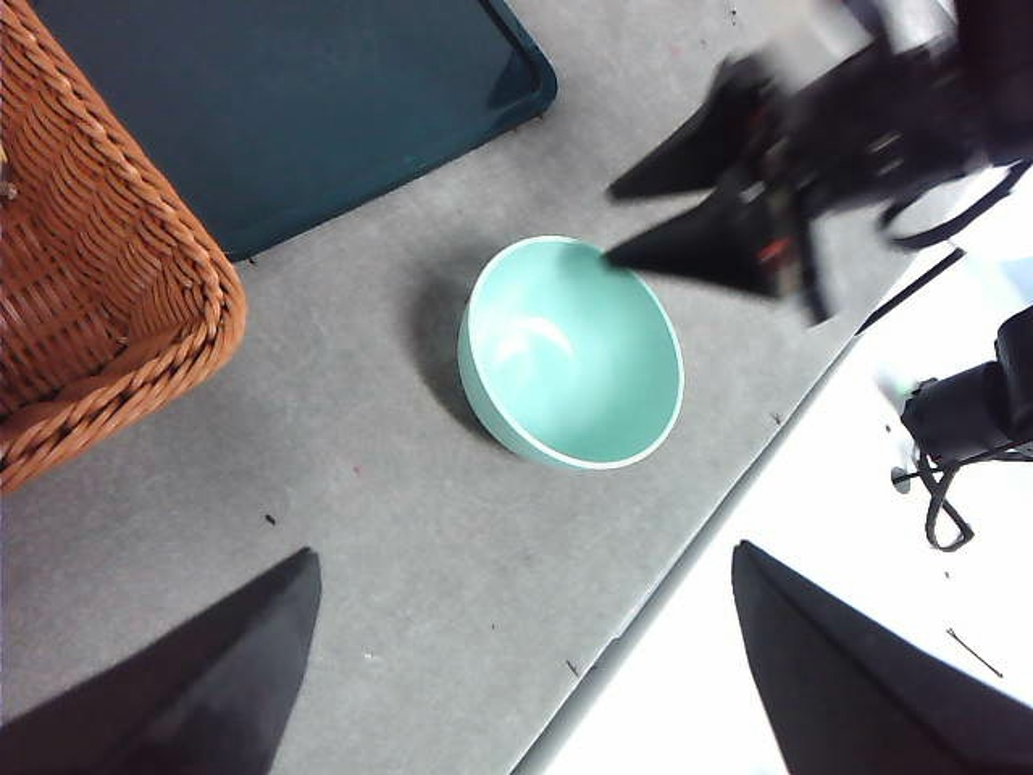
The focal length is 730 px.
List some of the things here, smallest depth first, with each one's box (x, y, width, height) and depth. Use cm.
- brown wicker basket: [0, 0, 245, 491]; 29.6 cm
- dark blue tray: [34, 0, 523, 260]; 37.3 cm
- mint green bowl: [458, 237, 226, 233]; 41.1 cm

